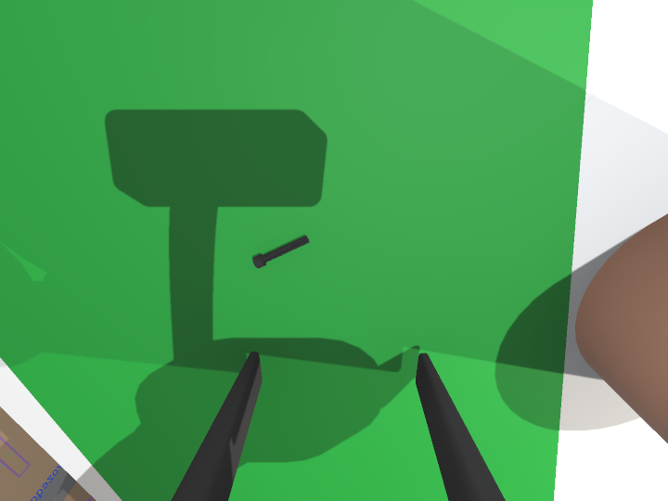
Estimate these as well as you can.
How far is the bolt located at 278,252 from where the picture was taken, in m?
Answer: 0.111
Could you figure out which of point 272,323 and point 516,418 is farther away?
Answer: point 516,418
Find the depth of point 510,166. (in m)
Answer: 0.102
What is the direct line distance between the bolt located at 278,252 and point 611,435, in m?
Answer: 0.185
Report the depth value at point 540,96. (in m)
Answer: 0.094
